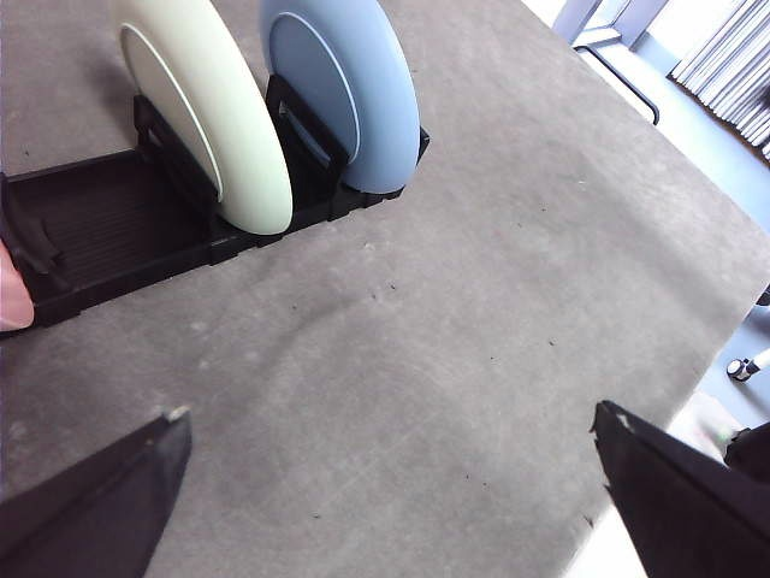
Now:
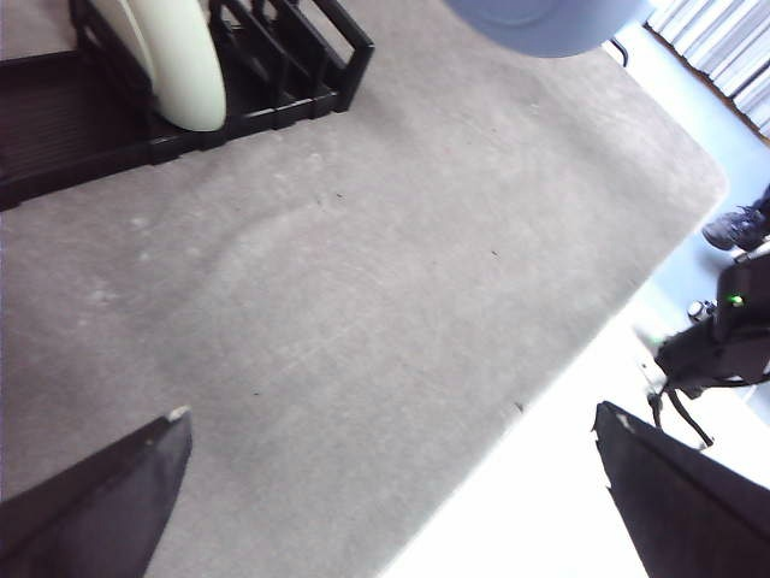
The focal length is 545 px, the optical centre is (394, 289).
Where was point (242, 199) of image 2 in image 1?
[298, 296]
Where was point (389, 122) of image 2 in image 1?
[439, 206]
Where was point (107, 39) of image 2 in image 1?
[173, 146]
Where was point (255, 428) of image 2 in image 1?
[316, 557]
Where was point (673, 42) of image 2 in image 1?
[697, 93]
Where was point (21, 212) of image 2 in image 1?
[80, 322]
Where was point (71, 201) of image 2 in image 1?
[131, 307]
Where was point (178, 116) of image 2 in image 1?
[242, 220]
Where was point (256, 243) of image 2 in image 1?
[313, 345]
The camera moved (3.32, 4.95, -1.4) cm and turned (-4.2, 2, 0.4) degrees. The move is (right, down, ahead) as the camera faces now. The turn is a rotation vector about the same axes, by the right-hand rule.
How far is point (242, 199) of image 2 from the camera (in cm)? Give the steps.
Match in image 1: (298, 296)
Lens distortion: small
Corrected for the turn = (298, 296) rotated by (4.2, -2, -0.4) degrees = (278, 257)
Parallax in y = 257 - 199 = 58 px
Pixels from centre = 257 - 289 = -32 px
Depth = (focal length × move down - pixels from centre × move ahead) / parallax = (545 × 4.95 - (-32) × (-1.4)) / 58 = (2697.75 - 44.8) / 58 = 2652.95 / 58 = 45.7 cm
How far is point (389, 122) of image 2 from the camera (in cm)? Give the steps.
Match in image 1: (439, 206)
Lens distortion: small
Corrected for the turn = (439, 206) rotated by (4.2, -2, -0.4) degrees = (420, 165)
Parallax in y = 165 - 122 = 43 px
Pixels from centre = 165 - 289 = -124 px
Depth = (focal length × move down - pixels from centre × move ahead) / parallax = (545 × 4.95 - (-124) × (-1.4)) / 43 = (2697.75 - 173.6) / 43 = 2524.15 / 43 = 58.7 cm
